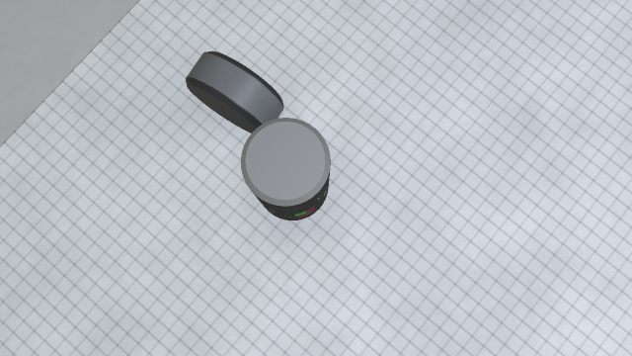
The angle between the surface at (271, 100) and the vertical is 33°.
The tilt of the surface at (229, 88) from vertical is 82°.
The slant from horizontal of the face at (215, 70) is 18°.
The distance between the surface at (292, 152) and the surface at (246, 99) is 3 in.
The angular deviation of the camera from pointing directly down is 9°.
